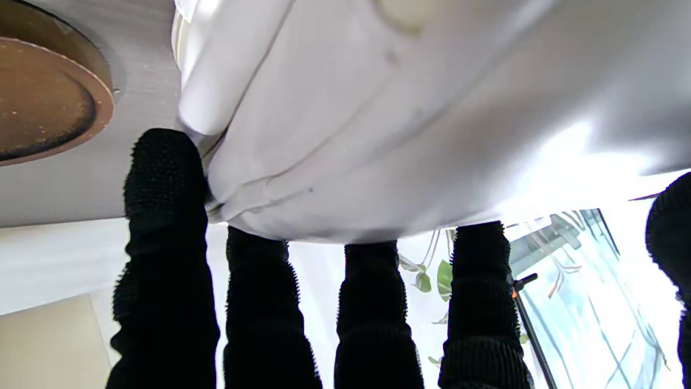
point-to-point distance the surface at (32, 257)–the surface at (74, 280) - 41 millimetres
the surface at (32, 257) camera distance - 349 millimetres
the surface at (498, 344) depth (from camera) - 99 millimetres
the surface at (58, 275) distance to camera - 363 millimetres
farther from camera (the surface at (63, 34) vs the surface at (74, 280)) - the surface at (74, 280)
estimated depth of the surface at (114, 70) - 158 millimetres
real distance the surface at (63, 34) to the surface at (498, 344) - 158 millimetres
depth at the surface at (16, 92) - 143 millimetres
